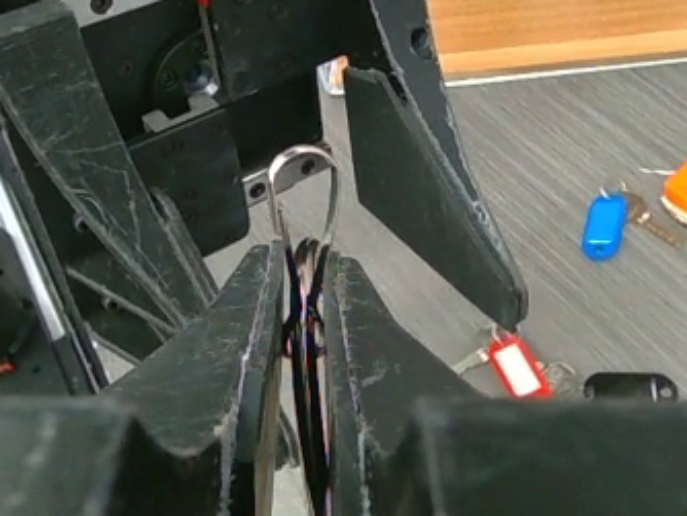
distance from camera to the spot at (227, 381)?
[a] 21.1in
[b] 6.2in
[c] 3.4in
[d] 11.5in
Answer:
[c] 3.4in
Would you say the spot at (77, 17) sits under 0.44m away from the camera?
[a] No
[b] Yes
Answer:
[b] Yes
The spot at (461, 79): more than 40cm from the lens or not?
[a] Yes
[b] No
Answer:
[a] Yes
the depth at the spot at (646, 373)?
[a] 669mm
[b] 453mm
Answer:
[b] 453mm
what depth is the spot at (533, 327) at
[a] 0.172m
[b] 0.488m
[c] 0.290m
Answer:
[b] 0.488m
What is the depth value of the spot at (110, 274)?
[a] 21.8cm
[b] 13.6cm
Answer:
[a] 21.8cm
